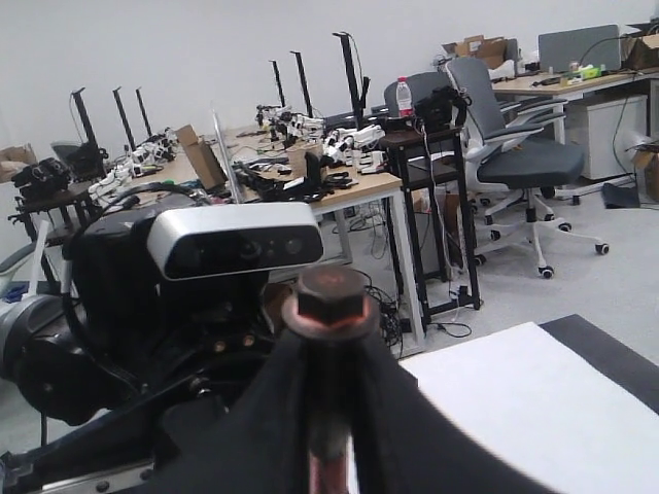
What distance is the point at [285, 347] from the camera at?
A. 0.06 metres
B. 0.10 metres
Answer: B
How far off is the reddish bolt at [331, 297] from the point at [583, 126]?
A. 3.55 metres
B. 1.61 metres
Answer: A
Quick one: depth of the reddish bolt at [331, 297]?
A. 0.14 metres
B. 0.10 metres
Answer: B
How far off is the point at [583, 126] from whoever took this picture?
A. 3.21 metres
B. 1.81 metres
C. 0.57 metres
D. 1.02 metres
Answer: A
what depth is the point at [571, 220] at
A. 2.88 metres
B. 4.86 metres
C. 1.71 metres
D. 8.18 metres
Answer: A
